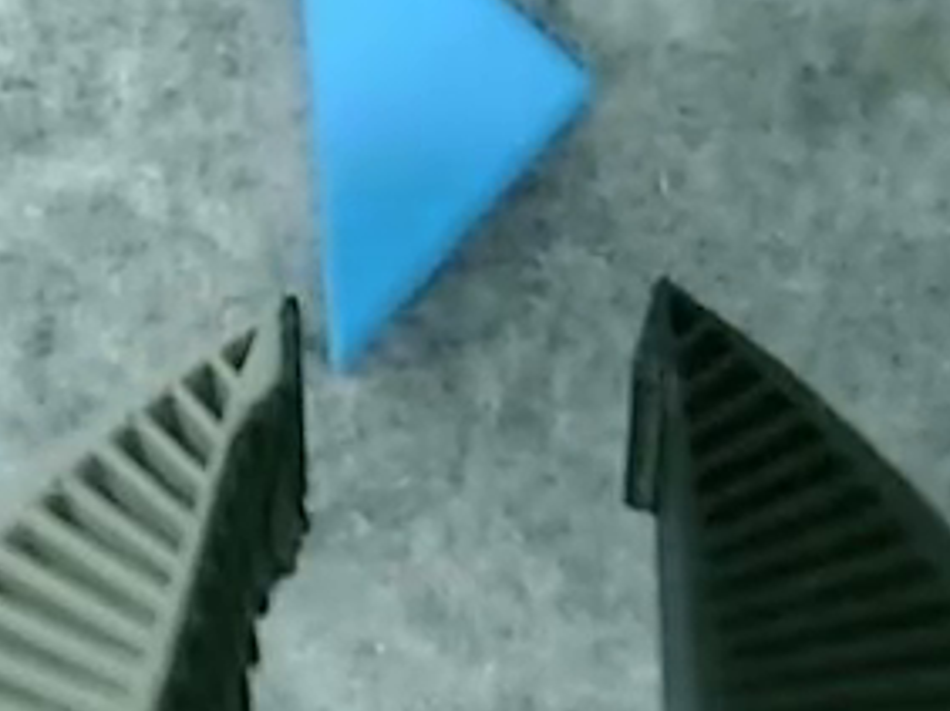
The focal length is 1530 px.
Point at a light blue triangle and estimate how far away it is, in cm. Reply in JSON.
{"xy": [409, 85], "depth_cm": 12.6}
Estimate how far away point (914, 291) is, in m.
0.135
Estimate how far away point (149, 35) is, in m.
0.134
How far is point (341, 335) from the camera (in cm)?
12.9
